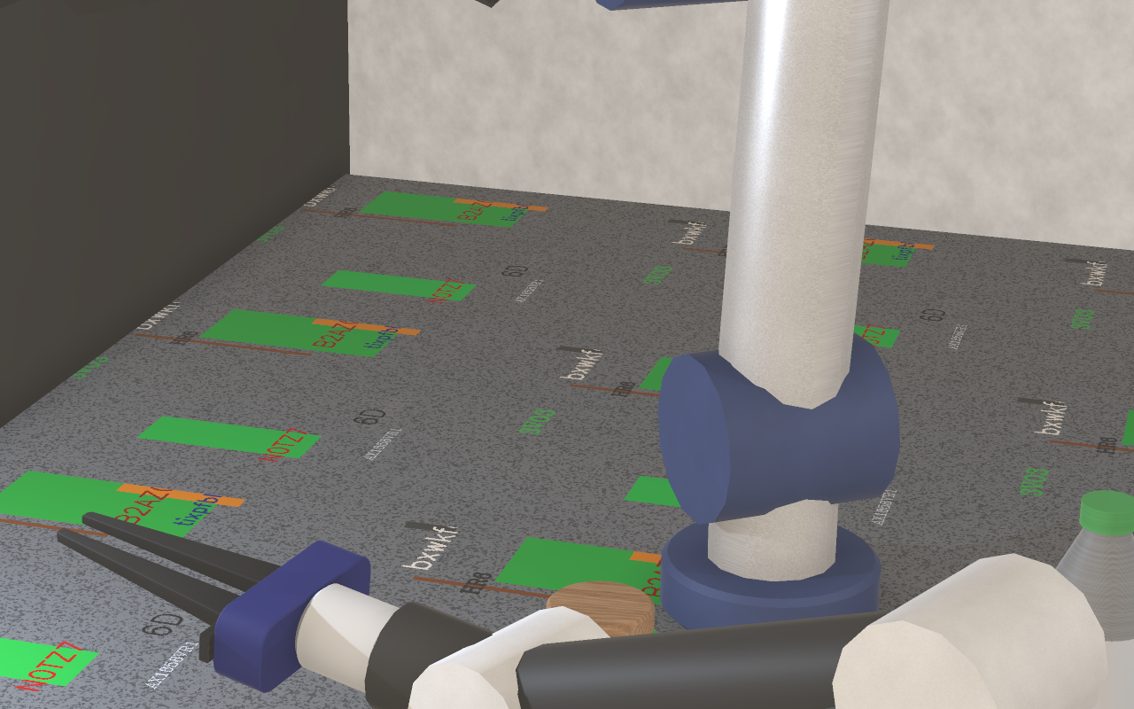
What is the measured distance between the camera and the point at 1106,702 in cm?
134.6

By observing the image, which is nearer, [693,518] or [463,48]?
[693,518]

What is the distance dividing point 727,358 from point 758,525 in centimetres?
10.6

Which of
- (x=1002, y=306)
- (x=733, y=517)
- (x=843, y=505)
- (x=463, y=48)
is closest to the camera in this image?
(x=733, y=517)

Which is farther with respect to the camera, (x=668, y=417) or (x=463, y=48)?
(x=463, y=48)

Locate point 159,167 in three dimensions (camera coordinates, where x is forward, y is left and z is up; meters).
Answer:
(2.074, 0.333, 0.153)

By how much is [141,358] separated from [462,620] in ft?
2.755

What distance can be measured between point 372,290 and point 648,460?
43.3 centimetres

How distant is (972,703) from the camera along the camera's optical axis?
912 mm

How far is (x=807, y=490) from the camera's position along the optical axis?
1.523m

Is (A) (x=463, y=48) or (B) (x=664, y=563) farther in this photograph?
(A) (x=463, y=48)

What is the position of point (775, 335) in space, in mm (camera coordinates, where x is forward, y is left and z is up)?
(1489, -122, 11)

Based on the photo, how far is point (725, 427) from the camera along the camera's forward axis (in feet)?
4.892

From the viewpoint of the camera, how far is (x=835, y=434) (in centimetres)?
151.4

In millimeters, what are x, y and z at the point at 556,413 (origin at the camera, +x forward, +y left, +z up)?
(1902, 8, -44)

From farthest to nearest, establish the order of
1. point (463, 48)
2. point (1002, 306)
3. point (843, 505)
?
point (463, 48) > point (1002, 306) > point (843, 505)

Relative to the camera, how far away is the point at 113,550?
1.284 metres

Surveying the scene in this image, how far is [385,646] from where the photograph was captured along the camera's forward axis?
1203 mm

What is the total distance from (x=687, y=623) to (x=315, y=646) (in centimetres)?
38.5

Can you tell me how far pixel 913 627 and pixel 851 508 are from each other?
826 millimetres

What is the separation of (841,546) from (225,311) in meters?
0.702

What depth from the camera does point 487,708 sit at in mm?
1158

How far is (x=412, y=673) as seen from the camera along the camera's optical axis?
119.4cm
